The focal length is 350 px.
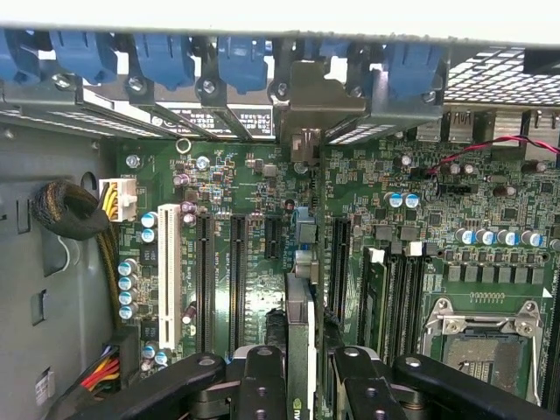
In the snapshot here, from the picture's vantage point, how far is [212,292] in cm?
21.3

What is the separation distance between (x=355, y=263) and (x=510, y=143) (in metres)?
0.105

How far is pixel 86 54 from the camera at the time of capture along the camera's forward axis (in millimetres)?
82

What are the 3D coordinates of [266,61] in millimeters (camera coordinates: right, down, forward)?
(-3, -39, 88)

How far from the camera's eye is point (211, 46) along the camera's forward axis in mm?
89

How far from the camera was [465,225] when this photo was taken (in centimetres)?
20.9

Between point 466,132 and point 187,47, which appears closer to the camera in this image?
point 187,47

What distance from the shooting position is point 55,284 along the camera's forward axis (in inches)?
6.47

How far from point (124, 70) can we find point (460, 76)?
0.374 feet

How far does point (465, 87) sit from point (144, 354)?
0.733 feet

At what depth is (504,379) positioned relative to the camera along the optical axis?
220 mm

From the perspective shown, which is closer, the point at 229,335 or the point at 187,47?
the point at 187,47

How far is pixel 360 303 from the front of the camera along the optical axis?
214mm

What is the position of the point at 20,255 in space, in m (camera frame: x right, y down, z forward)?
(-0.108, 0.017, 0.142)

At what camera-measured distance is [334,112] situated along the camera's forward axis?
0.323 feet

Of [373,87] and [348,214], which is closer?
[373,87]

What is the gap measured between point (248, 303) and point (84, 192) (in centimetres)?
11.1
